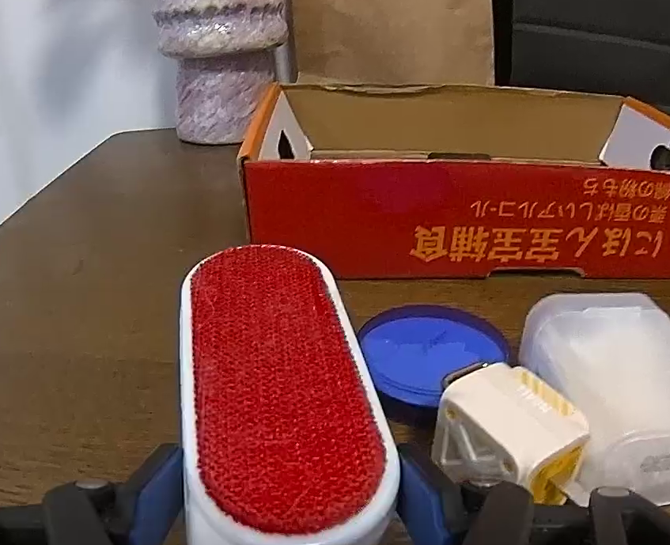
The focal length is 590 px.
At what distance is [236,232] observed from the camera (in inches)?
15.53

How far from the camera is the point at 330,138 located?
0.524m

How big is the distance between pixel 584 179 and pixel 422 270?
0.345 feet

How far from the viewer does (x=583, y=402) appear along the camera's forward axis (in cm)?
18.6

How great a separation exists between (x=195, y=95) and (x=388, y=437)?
1.661 feet

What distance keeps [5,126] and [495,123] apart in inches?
24.60

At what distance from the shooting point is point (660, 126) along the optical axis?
44.2 cm

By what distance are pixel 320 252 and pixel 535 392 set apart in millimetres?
165

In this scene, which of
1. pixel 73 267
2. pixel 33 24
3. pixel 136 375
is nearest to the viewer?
pixel 136 375

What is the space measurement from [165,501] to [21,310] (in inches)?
9.65

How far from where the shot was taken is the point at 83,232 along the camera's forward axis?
40.3 cm

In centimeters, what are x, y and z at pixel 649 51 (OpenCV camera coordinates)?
(32.3, -22.8, 51.0)

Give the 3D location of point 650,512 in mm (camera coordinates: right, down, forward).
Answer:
(55, 40, 85)

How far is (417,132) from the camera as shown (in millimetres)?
523

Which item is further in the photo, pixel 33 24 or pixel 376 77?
pixel 33 24

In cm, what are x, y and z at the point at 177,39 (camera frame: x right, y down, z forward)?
(-14.8, -22.7, 52.6)

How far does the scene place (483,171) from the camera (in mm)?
298

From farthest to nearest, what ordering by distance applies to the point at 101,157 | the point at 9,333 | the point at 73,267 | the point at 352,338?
the point at 101,157 > the point at 73,267 > the point at 9,333 > the point at 352,338

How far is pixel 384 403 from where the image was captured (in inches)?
9.16

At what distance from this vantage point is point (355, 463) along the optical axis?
5.22 inches

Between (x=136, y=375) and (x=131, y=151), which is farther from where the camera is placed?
(x=131, y=151)

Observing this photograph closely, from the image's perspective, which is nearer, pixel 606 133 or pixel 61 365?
pixel 61 365

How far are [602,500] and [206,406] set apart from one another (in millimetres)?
98
